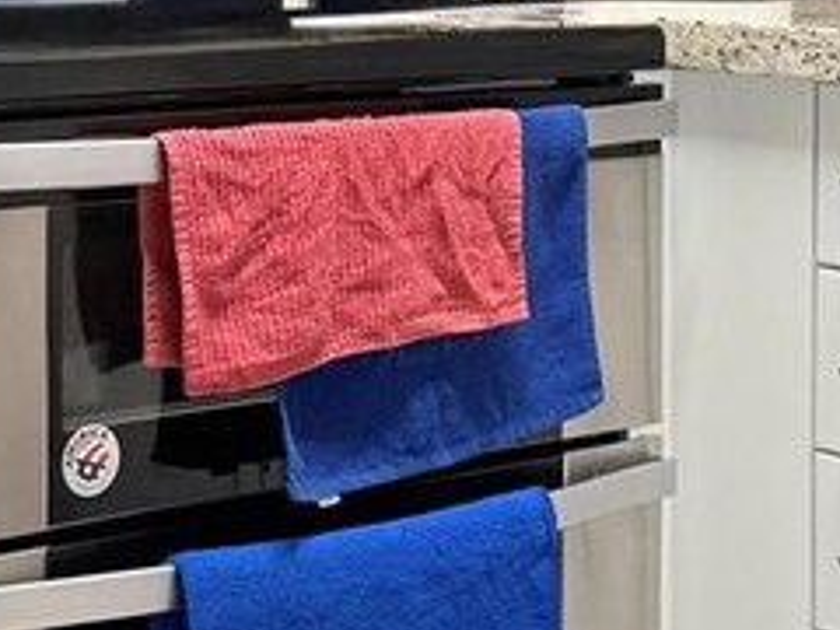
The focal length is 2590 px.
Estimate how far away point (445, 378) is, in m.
2.04
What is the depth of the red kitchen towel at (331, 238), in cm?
190.0
